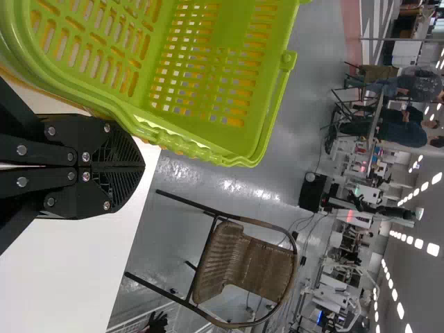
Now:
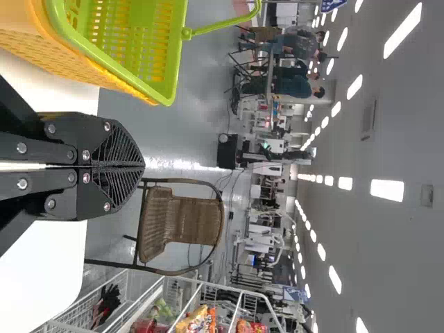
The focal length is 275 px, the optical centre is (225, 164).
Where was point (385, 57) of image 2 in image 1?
out of view
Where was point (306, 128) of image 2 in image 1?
[409, 180]
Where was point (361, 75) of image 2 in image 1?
out of view
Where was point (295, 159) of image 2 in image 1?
[392, 217]
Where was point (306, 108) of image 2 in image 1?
[413, 158]
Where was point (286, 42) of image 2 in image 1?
[401, 83]
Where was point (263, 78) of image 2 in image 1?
[368, 119]
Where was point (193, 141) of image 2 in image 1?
[277, 175]
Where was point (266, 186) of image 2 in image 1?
[349, 236]
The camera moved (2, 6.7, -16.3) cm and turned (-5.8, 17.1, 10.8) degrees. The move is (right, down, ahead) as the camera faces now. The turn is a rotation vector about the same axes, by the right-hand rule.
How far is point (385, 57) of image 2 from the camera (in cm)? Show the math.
Same point in image 1: out of view, so can't triangulate
Depth by eye ≈ 465.8 cm
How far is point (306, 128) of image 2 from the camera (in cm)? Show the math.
Same point in image 1: (409, 180)
Lens distortion: small
With the camera's turn undone = (409, 180) rotated by (5.8, -17.1, -10.8) degrees = (306, 129)
Shift in y = 129 − 128 = 1 px, too small to triangulate
Depth by eye ≈ 938.4 cm
